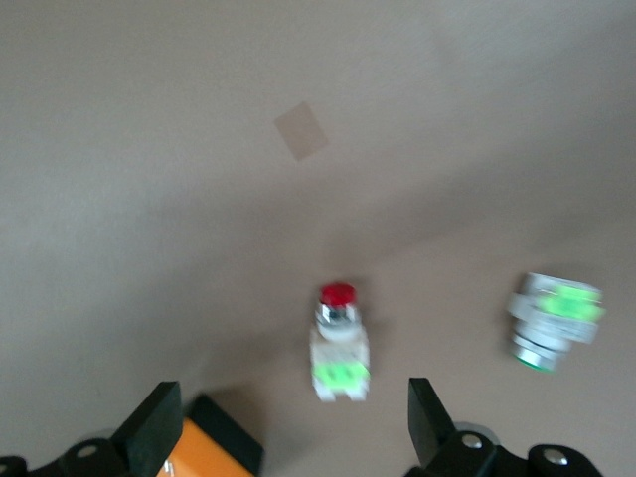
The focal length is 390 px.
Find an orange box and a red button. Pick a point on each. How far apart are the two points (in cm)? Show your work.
Orange box: at (200, 452), depth ≈ 25.5 cm
Red button: at (340, 343), depth ≈ 25.4 cm
Gap across the image ≈ 11.9 cm
Depth gap = 25.5 − 25.4 = 0.1 cm
Straight-line distance = √(gap across the image² + depth gap²) = √(11.9² + 0.1²) = 11.9 cm
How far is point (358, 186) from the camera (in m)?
0.248
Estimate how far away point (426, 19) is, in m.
0.220
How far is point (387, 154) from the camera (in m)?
0.242
